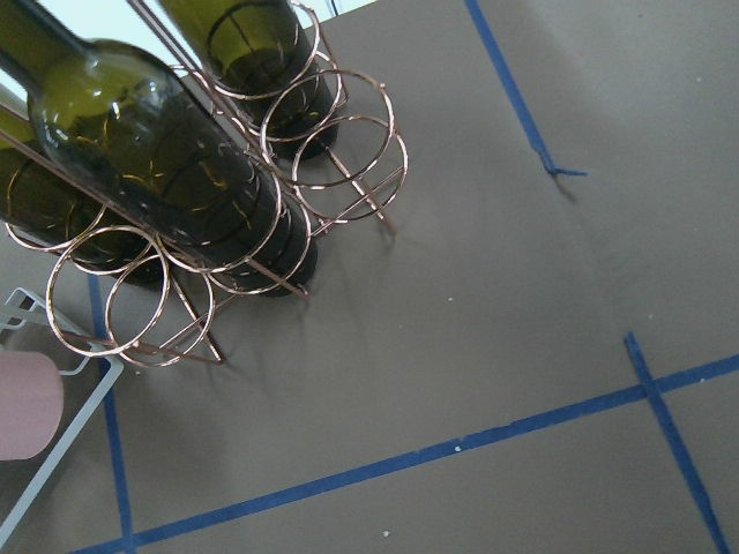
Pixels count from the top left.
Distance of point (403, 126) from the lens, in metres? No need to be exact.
Roughly 0.46 metres
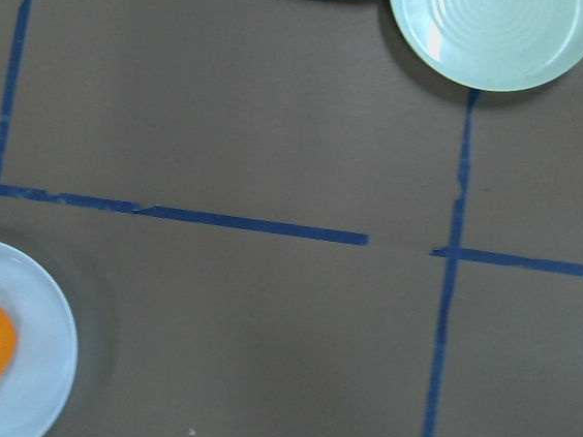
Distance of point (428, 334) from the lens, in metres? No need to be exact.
Roughly 0.40 metres
